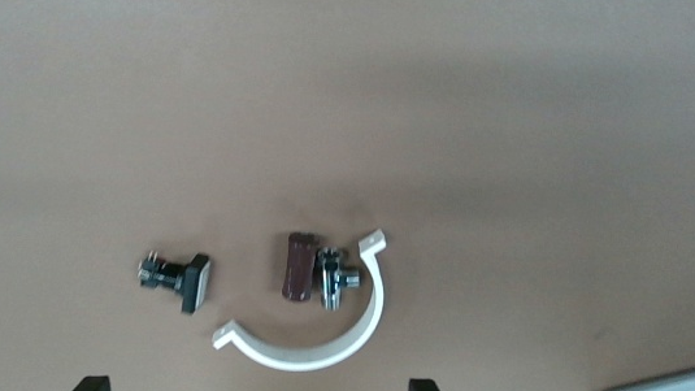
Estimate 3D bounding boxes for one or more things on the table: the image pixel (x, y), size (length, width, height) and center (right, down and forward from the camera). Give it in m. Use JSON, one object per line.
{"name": "brown cylinder", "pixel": [303, 247], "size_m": [0.061, 0.028, 0.026], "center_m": [-0.045, 0.066, 0.471]}
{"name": "metal pipe fitting", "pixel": [335, 277], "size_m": [0.061, 0.036, 0.022], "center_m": [-0.009, 0.078, 0.482]}
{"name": "white curved plastic part", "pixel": [286, 359], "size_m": [0.194, 0.098, 0.019], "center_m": [-0.027, 0.121, 0.496]}

